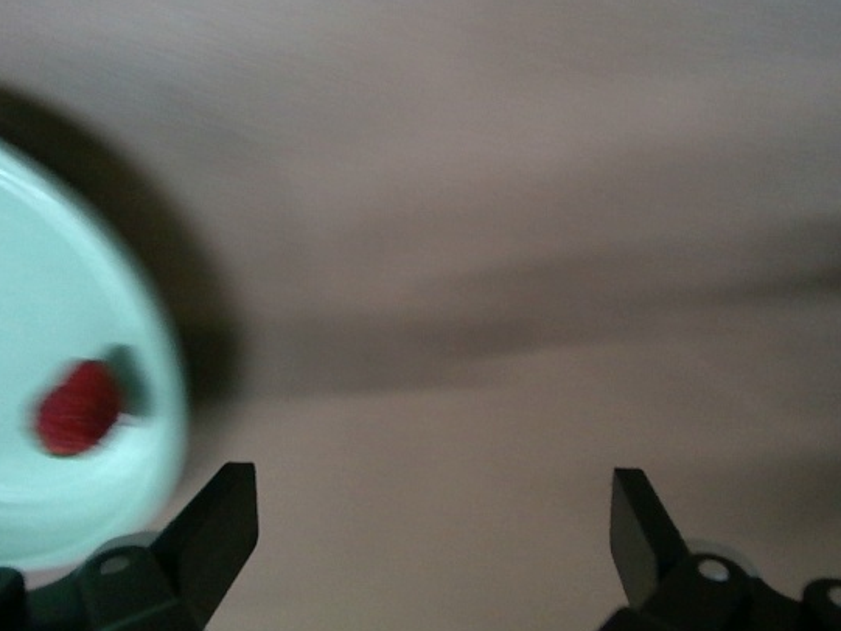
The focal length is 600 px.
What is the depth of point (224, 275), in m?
0.222
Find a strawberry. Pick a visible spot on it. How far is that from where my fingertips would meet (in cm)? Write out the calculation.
Where the fingertips would meet: at (435, 501), depth ~ 16.4 cm
Strawberry: at (80, 411), depth ~ 21.7 cm
Forward = object depth - fingertip depth = 21.7 - 16.4 = 5.3 cm
Right of the fingertips ~ -13.3 cm
Down from the fingertips ~ -1.2 cm
Total distance = sqrt(forward**2 + right**2 + down**2) = sqrt(5.3**2 + (-13.3)**2 + (-1.2)**2) = 14.4 cm
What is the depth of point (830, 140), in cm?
19.5
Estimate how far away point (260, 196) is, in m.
0.210
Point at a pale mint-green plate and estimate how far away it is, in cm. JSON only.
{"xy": [61, 294], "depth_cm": 22.3}
